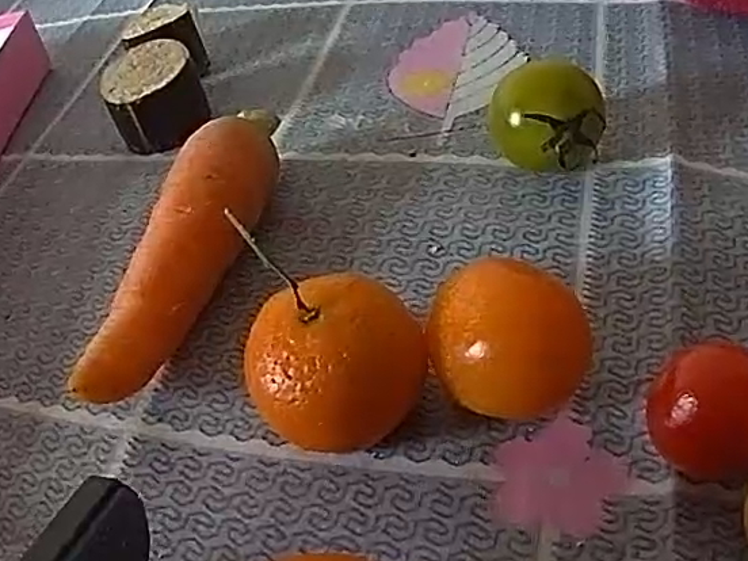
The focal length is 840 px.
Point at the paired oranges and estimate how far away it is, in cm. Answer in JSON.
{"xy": [418, 358], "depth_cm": 17.5}
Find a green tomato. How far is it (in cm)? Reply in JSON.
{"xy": [546, 114], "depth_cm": 22.5}
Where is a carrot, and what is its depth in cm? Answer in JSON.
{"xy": [180, 277], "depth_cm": 20.3}
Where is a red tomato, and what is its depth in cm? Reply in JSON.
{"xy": [718, 412], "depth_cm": 15.6}
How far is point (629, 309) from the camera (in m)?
0.20
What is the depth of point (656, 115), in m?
0.26
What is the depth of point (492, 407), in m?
0.17
